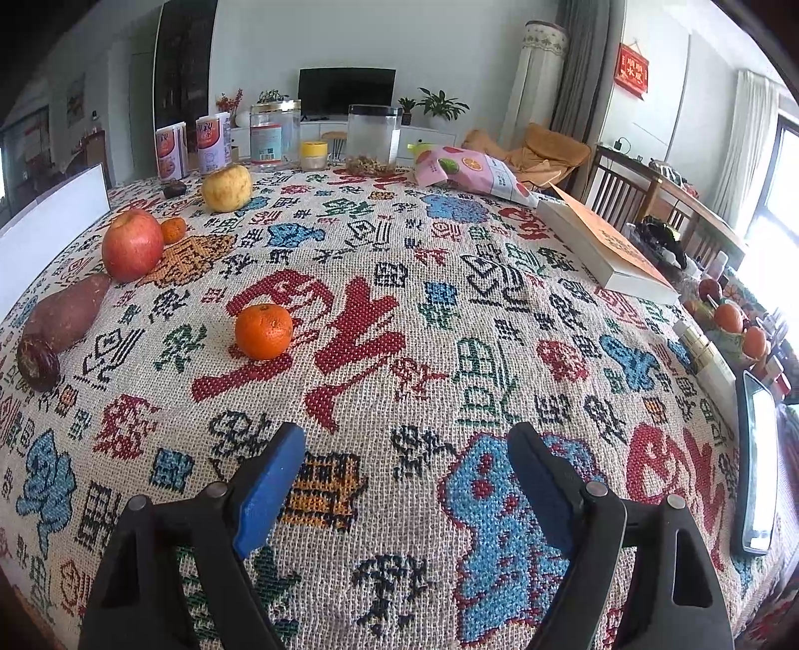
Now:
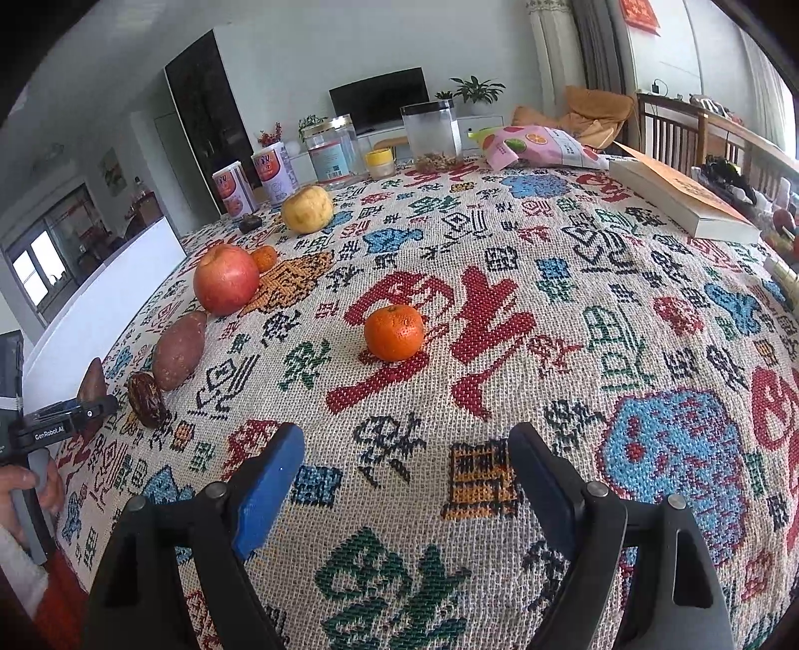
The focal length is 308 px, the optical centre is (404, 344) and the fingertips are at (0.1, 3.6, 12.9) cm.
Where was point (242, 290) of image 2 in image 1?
[144, 259]
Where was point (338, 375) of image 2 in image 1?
[207, 364]
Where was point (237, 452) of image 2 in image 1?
[109, 425]
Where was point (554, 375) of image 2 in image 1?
[410, 400]
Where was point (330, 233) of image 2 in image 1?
[241, 217]
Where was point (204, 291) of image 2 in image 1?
[111, 254]
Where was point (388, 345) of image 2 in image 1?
[254, 342]
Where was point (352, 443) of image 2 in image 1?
[206, 434]
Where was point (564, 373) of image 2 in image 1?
[420, 400]
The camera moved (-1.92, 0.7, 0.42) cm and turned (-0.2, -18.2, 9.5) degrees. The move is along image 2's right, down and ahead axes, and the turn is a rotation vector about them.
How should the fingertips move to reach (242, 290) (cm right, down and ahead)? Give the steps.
Match in image 1: (144, 259)
Lens distortion: too large to triangulate
Depth ≈ 24.2 cm
Right of the camera ≈ -14.3 cm
Down from the camera ≈ -4.7 cm
Offset = (right, down, depth) − fingertips = (-14.3, -4.7, 24.2) − (0.1, 3.6, 12.9) = (-14.4, -8.3, 11.3) cm
Would closing now pinch that exact spot? no
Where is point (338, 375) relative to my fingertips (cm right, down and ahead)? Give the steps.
Match in image 1: (207, 364)
Lens distortion: too large to triangulate
Depth ≈ 17.0 cm
Right of the camera = (x − centre x) × depth ÷ focal length = (338 − 404) × 17.0 ÷ 308 = -3.6 cm
Down from the camera = (y − centre y) × depth ÷ focal length = (375 − 344) × 17.0 ÷ 308 = 1.7 cm
Offset = (right, down, depth) − fingertips = (-3.6, 1.7, 17.0) − (0.1, 3.6, 12.9) = (-3.7, -1.9, 4.1) cm
Would closing now pinch that exact spot? no
